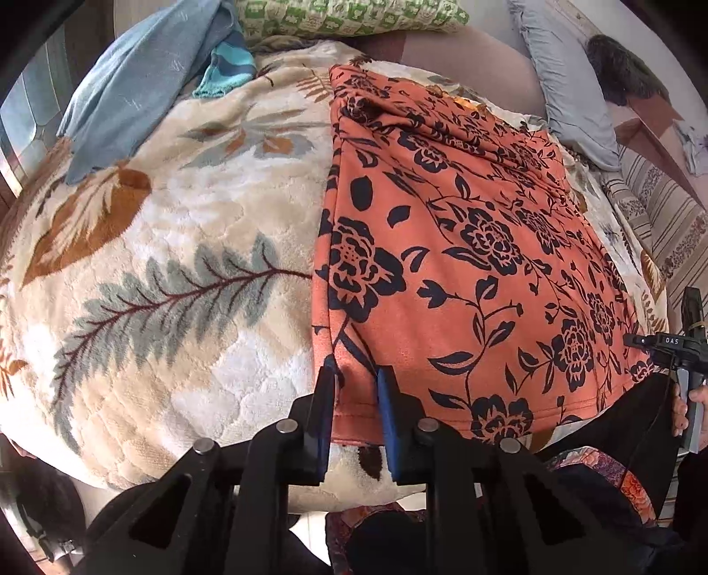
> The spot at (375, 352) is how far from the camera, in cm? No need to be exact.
15 cm.
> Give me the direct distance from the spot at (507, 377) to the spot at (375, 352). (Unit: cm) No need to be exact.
10 cm.
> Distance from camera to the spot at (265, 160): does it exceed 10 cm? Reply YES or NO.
YES.
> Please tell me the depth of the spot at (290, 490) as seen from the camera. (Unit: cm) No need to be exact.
13 cm.
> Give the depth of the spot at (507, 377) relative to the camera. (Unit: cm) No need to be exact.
17 cm.
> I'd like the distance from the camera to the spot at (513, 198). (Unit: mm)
278 mm.
